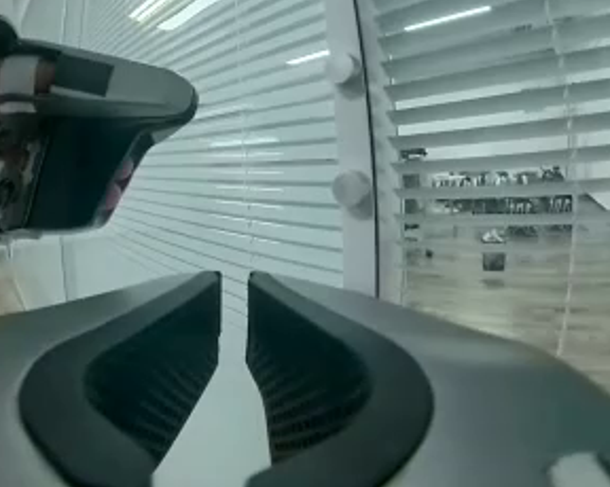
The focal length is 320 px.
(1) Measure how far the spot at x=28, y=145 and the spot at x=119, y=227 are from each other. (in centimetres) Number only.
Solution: 49.3
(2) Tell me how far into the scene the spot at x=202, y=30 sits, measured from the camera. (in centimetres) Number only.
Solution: 35.5
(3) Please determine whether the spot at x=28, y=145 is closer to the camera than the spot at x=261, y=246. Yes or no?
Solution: Yes
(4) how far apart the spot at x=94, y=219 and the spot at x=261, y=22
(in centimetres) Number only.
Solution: 28.3
